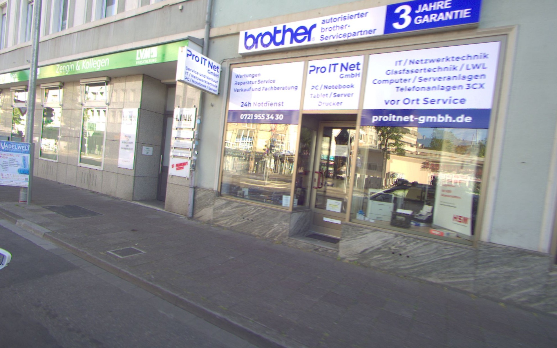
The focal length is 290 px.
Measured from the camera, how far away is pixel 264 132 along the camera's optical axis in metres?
7.92

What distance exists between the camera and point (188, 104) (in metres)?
6.53

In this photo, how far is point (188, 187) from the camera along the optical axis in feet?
21.4

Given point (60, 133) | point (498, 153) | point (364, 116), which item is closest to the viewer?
point (498, 153)

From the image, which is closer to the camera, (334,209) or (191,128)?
(334,209)

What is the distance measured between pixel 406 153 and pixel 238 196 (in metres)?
12.4

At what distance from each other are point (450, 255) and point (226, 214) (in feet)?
13.0

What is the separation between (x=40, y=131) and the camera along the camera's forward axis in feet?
34.0

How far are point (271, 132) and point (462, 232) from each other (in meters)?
5.22

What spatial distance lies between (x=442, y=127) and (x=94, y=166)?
9.01 metres

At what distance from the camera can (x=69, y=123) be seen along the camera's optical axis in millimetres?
9358

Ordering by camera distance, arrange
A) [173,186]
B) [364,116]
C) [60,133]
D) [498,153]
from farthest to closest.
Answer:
1. [60,133]
2. [173,186]
3. [364,116]
4. [498,153]

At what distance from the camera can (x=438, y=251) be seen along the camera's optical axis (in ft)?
13.0

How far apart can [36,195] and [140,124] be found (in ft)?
10.1

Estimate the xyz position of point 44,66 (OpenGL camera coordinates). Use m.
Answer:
(-7.65, 3.59, -9.31)

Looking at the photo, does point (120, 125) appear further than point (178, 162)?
Yes

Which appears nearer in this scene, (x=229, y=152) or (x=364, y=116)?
(x=364, y=116)

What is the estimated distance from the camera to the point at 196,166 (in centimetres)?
644

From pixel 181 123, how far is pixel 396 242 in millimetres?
5195

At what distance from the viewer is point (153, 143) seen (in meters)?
7.91

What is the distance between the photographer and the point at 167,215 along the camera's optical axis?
21.6 feet

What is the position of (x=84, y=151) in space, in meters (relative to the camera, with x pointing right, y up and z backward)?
(-6.20, 0.94, -9.10)

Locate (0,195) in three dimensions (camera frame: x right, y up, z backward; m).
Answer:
(-6.67, -0.31, -6.84)
